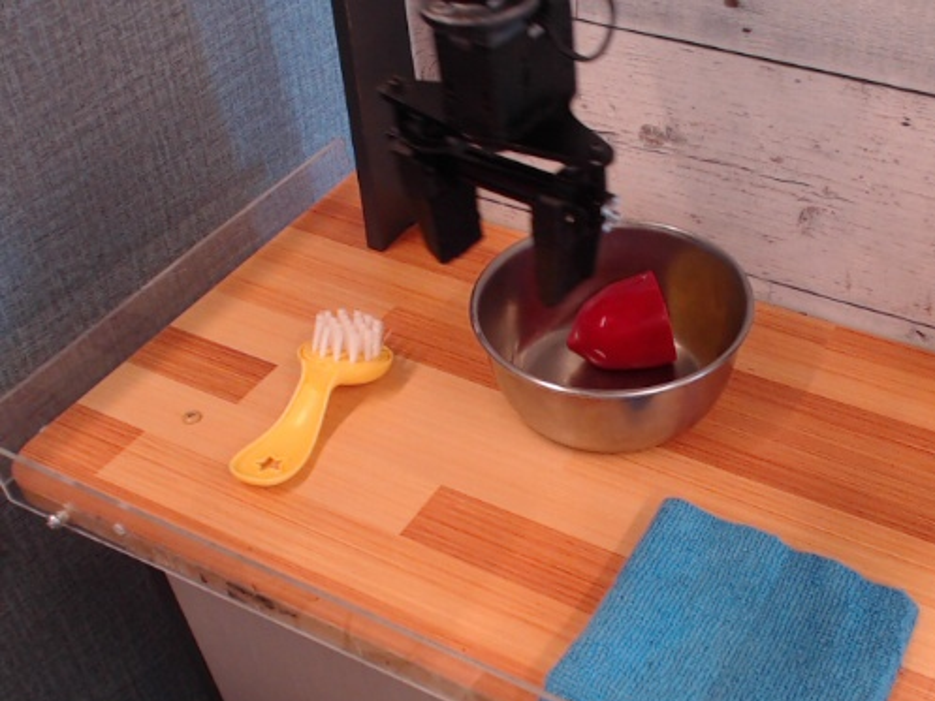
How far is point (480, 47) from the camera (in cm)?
37.8
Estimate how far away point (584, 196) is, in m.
0.405
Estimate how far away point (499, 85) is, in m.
0.386
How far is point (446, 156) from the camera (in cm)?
43.1
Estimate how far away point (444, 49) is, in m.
0.388
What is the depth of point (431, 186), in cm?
43.9
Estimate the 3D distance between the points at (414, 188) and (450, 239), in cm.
2.9
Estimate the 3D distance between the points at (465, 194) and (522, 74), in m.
0.075
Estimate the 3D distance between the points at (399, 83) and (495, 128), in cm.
6.1
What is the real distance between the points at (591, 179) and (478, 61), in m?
0.054
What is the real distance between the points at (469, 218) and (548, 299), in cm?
5.9
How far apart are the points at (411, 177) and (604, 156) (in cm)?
8.8
